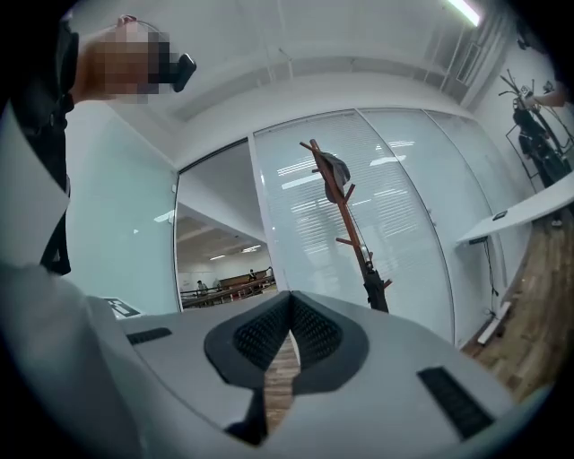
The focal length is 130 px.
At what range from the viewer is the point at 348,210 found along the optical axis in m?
0.560

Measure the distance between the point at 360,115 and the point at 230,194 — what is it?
7.841 ft

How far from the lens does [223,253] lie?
345.7 cm

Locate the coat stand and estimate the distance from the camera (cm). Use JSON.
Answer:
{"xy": [345, 220], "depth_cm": 53.9}

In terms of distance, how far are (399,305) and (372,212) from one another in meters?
0.608

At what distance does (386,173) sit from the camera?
0.830 m

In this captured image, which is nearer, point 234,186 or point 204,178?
point 204,178

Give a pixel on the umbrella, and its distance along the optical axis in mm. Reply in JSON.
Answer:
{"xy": [375, 291], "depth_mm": 392}

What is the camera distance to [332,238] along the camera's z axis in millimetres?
794

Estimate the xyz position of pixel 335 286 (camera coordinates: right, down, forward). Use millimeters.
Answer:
(272, 343, 718)

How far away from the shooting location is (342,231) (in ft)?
2.605

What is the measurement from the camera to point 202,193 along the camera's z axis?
1.922 metres

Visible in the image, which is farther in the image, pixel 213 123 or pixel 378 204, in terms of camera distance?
pixel 213 123

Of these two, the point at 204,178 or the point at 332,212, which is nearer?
the point at 332,212

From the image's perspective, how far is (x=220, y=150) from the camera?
1142mm

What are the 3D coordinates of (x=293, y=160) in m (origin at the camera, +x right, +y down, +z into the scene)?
(0.040, -0.513, 0.991)

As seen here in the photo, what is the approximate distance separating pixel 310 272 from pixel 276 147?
1018mm

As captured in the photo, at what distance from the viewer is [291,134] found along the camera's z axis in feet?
3.545

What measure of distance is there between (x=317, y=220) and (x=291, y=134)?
2.746 ft
